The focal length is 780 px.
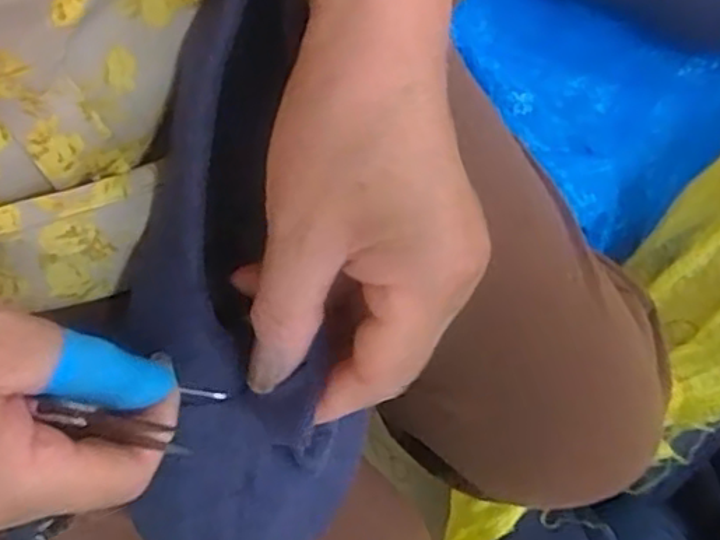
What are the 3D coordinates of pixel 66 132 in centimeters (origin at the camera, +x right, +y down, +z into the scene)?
(-10.6, -4.9, 26.7)

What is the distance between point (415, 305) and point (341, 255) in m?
0.03

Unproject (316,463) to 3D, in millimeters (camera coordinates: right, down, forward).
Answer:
(-18, 72, 288)

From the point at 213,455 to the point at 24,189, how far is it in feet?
0.40

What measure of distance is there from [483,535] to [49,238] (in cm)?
34.6

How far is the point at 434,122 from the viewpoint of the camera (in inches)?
9.55

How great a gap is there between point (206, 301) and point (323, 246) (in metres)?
0.06

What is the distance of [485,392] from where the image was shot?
1.097ft

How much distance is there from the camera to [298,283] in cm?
24.4

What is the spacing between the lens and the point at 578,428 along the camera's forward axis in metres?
0.33

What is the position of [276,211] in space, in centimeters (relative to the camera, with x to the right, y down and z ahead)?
(-2.8, -1.8, 24.3)

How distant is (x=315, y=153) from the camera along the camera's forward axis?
0.24 m

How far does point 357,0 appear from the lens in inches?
9.28

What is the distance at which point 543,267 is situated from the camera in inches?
13.38

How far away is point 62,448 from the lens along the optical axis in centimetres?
21.4

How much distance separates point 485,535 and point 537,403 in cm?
20.8

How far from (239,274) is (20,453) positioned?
0.356 feet

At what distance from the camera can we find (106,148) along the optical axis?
28.9cm
